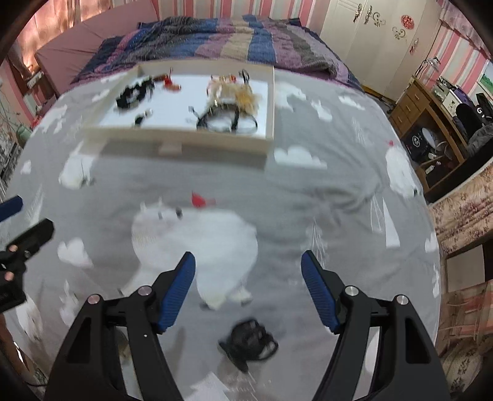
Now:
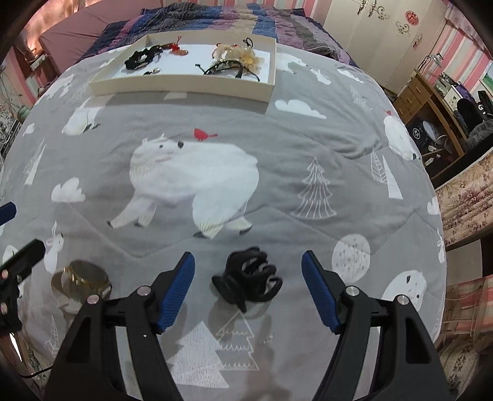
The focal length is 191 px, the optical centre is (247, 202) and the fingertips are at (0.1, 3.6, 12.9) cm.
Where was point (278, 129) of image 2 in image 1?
[277, 189]
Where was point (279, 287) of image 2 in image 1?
[276, 352]
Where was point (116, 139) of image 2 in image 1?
[113, 202]
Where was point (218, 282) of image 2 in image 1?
[223, 345]
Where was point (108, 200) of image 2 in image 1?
[115, 269]
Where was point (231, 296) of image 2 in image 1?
[236, 358]
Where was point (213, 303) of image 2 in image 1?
[220, 360]
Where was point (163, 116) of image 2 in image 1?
[159, 177]
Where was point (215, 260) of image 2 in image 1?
[220, 325]
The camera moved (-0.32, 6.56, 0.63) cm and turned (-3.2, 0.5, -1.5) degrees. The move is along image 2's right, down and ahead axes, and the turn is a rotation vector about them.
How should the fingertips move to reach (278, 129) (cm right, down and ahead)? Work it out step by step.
Same point in image 1: (277, 189)
Lens distortion: too large to triangulate
Estimated depth ≈ 23.3 cm
Right of the camera ≈ 4.1 cm
Down from the camera ≈ -9.6 cm
Offset = (right, down, depth) - fingertips = (4.1, -9.6, 23.3) - (0.1, 3.6, 12.9) = (4.0, -13.2, 10.4) cm
Between the fingers? no
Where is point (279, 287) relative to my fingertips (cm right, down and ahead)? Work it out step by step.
Same point in image 1: (276, 352)
Lens distortion: too large to triangulate
Estimated depth ≈ 13.8 cm
Right of the camera ≈ 2.5 cm
Down from the camera ≈ 6.7 cm
Offset = (right, down, depth) - fingertips = (2.5, 6.7, 13.8) - (0.1, 3.6, 12.9) = (2.4, 3.1, 0.9) cm
Between the fingers? no
